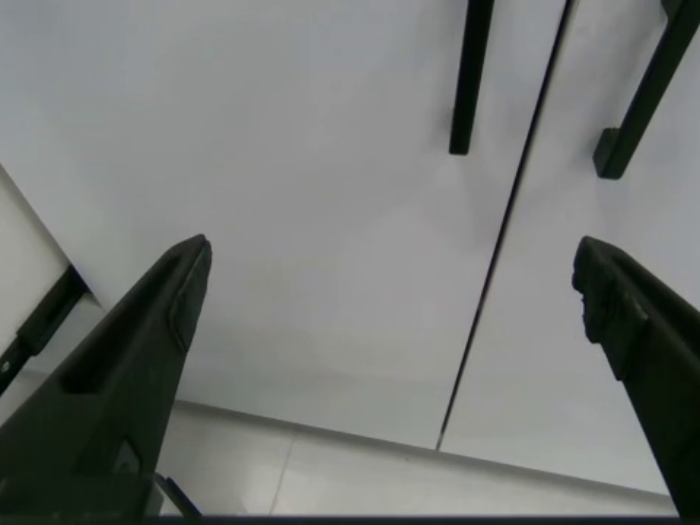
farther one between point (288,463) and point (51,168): point (288,463)
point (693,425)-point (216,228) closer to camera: point (693,425)
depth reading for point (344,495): 68.8 cm
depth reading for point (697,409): 7.6 cm
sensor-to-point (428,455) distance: 71.0 cm
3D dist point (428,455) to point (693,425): 68.7 cm
